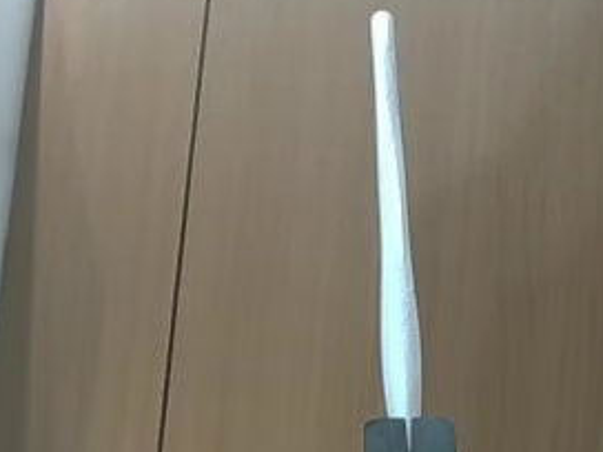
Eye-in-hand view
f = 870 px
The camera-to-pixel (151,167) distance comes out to 0.614 meters.
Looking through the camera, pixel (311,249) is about 0.485 meters away.
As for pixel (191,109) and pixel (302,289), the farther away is pixel (191,109).
